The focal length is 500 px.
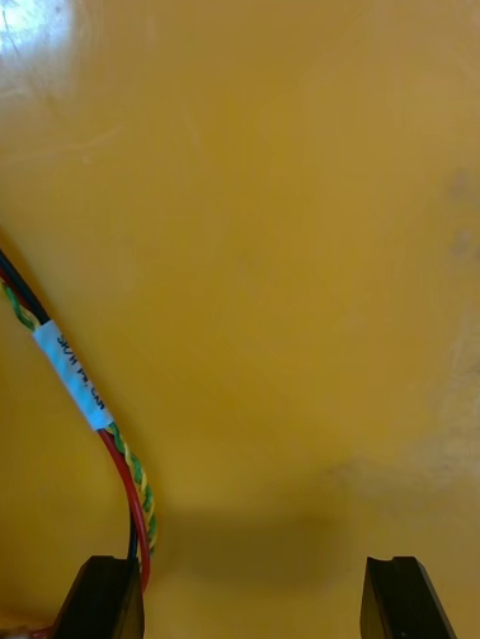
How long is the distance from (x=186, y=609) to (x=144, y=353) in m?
0.073

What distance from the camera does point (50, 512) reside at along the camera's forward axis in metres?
0.117

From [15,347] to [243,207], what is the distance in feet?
0.175

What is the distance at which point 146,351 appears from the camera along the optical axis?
0.327ft

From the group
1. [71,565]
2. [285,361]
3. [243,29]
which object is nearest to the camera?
[243,29]

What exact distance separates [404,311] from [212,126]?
0.157 feet

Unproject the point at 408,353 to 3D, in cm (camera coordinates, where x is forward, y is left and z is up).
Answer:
(9.7, -3.3, -0.7)

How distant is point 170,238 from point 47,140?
0.026m

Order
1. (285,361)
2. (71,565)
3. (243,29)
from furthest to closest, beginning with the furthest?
1. (71,565)
2. (285,361)
3. (243,29)

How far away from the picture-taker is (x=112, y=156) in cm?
8.6

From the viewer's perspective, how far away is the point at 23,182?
89 mm

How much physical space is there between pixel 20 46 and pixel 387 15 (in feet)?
0.189

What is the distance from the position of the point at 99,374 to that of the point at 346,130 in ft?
0.215

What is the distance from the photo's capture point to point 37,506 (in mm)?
116

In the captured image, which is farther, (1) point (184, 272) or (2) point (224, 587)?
(2) point (224, 587)

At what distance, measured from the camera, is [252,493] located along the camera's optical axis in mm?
112

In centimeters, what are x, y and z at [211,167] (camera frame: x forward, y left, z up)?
(8.6, 0.5, 2.6)

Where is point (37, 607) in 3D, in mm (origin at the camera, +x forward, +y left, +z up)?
(130, 53, -75)

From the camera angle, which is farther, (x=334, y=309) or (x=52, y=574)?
(x=52, y=574)

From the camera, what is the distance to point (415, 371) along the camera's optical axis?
9.8 cm

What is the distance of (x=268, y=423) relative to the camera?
0.105 m

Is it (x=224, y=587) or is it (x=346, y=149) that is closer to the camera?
(x=346, y=149)

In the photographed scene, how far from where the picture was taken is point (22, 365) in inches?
4.03
